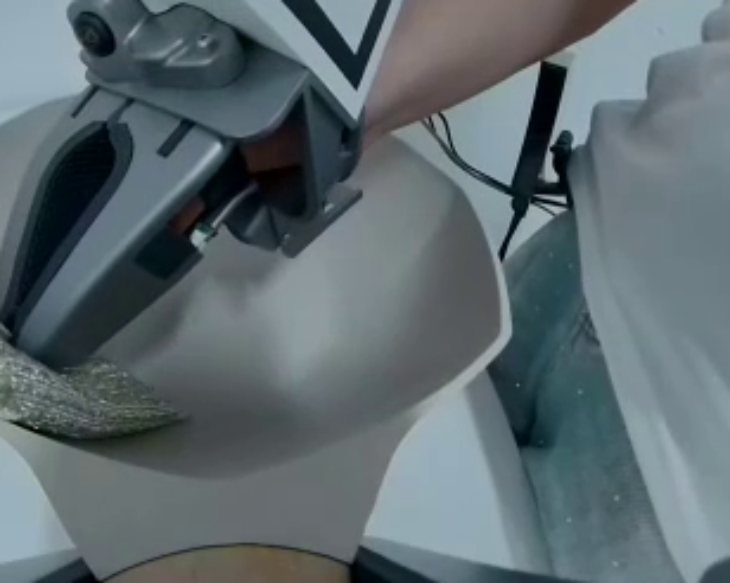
- Which of the two, pixel [233, 162] or pixel [354, 290], is further from the camera? Answer in a sentence.
- Pixel [354, 290] is the farther one.
- Between pixel [240, 81] and pixel [520, 314], which is nearer the lens? Tell me briefly.
- Looks like pixel [240, 81].
- Please report the distance between the lens and pixel [437, 543]. Give it in millimeters. A rough figure will do. Tell me briefly.
- Roughly 180 mm.
- Depth reading at pixel [413, 560]? Give it in millimeters. A rough figure will do. Answer in a sentence.
- I'd say 68 mm.
- Kindly provide the distance between pixel [437, 543] and pixel [240, 81]. Give it in millimeters. A rough figure will do. Tell me briefly.
- 229 mm
